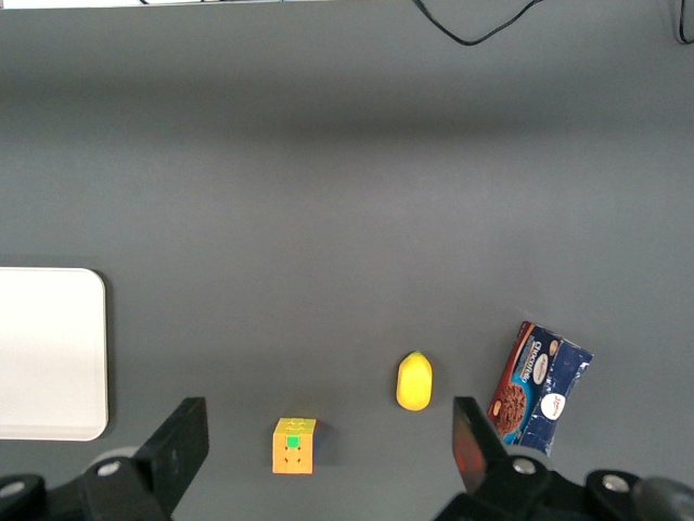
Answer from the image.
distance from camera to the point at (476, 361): 60.5 centimetres
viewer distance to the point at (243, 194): 60.2 centimetres
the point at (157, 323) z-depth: 61.9 centimetres
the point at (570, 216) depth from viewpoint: 58.7 centimetres
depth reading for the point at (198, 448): 13.4 centimetres
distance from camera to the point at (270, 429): 62.2 centimetres
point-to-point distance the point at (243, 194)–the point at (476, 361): 40.2 centimetres
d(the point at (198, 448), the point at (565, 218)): 57.5 centimetres
